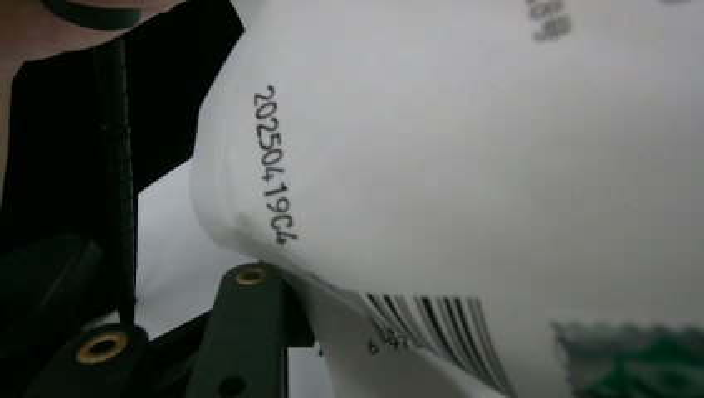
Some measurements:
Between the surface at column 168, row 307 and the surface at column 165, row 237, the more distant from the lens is the surface at column 165, row 237.
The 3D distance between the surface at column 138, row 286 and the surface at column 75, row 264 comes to 56mm.
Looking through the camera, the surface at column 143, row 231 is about 303mm away.
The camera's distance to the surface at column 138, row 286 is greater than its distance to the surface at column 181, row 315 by 44mm.
